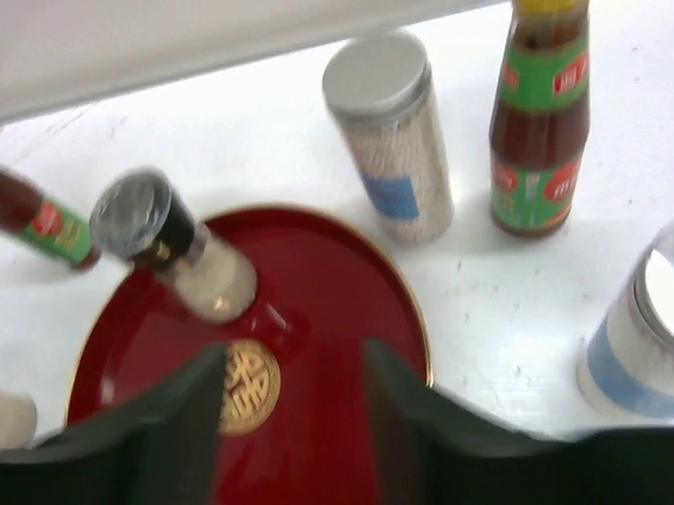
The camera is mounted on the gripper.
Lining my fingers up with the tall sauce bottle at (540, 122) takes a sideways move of 12.3cm right.
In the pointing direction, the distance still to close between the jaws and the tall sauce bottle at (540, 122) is 13.6cm.
